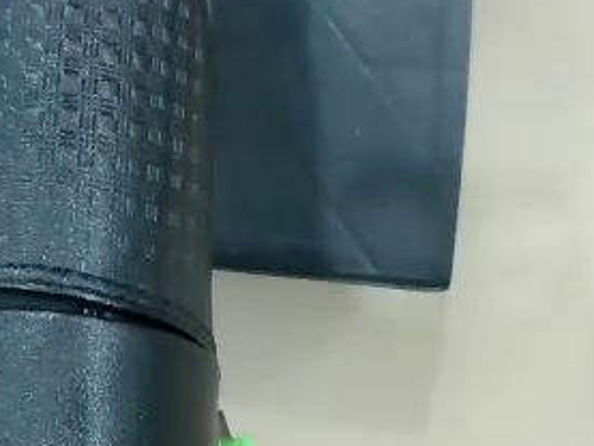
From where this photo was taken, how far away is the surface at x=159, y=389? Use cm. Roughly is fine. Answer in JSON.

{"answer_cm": 11}

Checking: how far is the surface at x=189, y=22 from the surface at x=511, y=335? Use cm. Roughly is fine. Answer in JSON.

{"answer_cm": 24}

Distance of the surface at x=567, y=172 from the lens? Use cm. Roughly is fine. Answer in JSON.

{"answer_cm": 33}

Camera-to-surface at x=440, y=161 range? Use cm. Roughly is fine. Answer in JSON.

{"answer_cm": 27}

